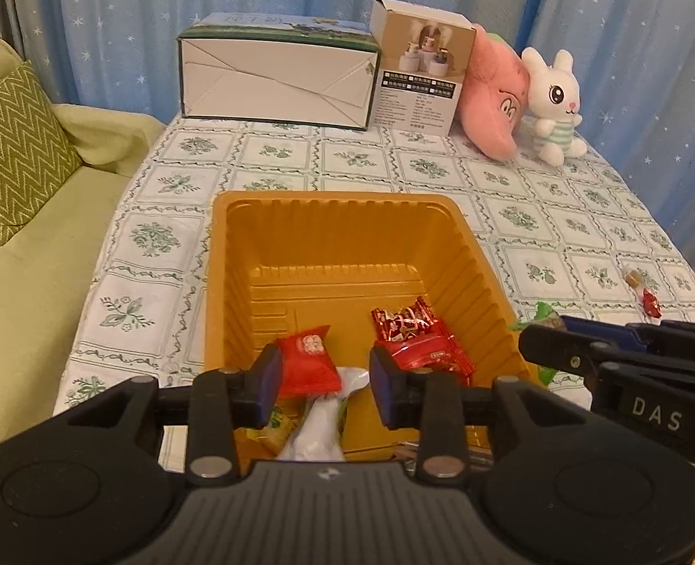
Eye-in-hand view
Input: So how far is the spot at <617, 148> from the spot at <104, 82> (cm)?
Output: 144.0 cm
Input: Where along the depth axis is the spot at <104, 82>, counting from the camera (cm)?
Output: 90.4 cm
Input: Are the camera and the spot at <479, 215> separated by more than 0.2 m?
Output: Yes
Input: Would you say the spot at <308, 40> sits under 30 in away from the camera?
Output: Yes
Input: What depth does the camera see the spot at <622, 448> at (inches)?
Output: 2.3 in
